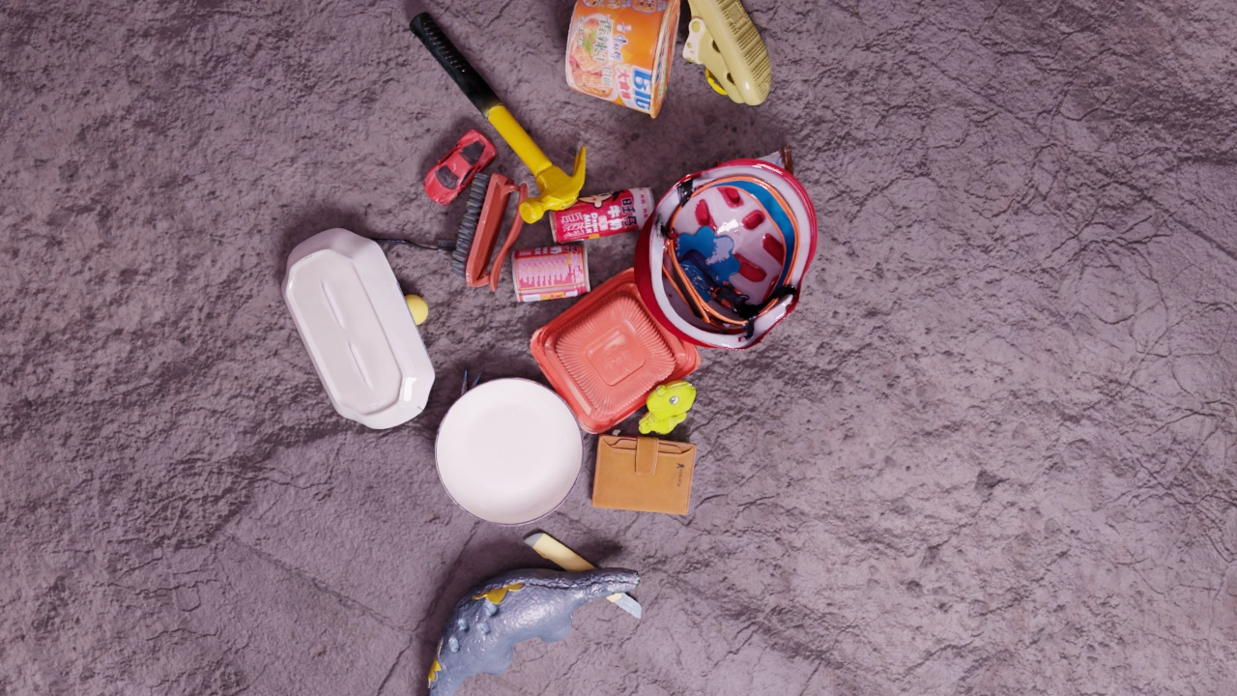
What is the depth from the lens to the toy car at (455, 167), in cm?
113.0
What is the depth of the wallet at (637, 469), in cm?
117.5
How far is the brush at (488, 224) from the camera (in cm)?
112.4
